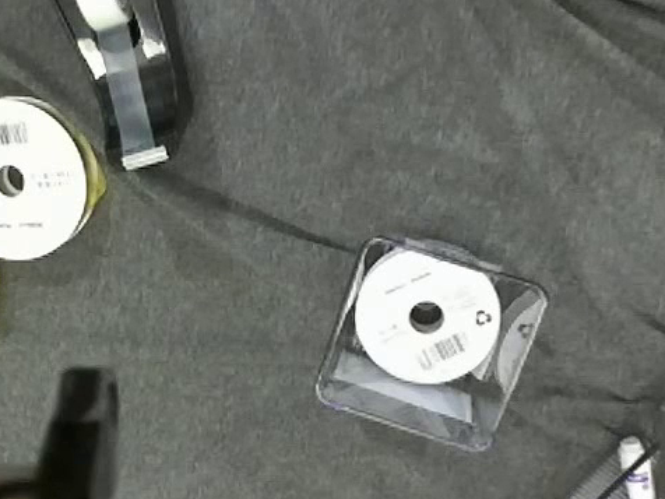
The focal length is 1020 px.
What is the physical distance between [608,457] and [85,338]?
0.34 metres

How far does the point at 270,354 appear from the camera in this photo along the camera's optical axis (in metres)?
0.66

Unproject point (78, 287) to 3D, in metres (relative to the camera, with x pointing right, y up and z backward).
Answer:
(-0.168, -0.025, -0.664)

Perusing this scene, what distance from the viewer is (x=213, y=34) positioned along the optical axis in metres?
0.61

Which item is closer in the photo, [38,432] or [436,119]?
[436,119]

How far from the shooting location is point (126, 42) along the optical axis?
561mm

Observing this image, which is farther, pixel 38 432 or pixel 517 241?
pixel 38 432

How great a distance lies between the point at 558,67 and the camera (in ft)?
1.94

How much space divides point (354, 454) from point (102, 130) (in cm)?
26.5

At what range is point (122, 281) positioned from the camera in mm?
660

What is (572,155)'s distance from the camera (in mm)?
603

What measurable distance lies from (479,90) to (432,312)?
0.430ft

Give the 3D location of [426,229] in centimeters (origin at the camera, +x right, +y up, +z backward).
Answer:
(5.5, 1.1, -62.6)

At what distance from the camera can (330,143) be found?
0.62 meters

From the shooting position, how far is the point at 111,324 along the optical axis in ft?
2.19

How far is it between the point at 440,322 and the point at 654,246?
128mm

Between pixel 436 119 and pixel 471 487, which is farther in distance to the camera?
pixel 471 487
